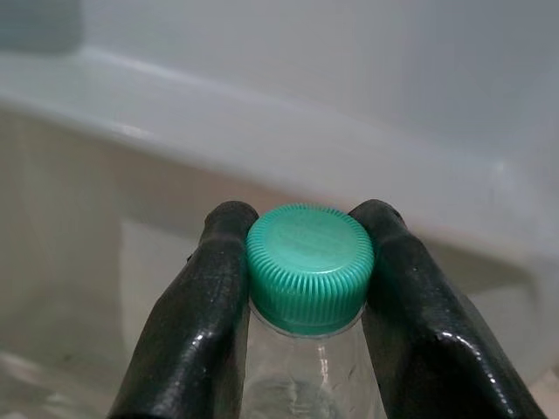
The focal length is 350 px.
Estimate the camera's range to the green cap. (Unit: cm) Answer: 7.4 centimeters
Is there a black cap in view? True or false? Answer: false
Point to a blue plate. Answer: blue plate not found
